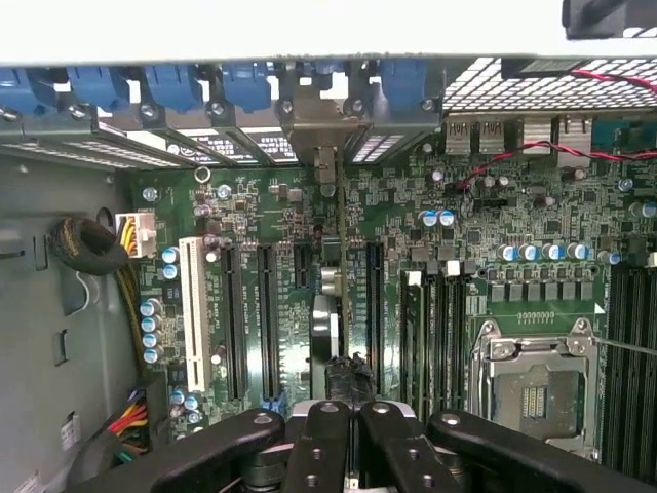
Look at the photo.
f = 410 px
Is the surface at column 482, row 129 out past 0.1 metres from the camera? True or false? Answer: true
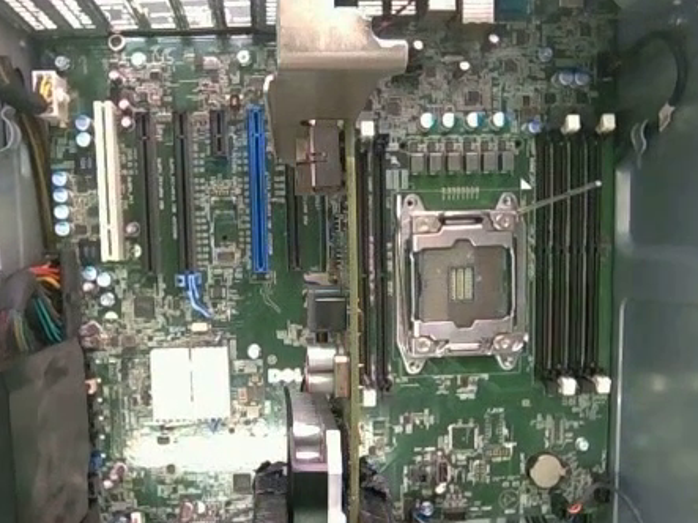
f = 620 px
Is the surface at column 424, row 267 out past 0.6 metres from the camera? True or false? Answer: false
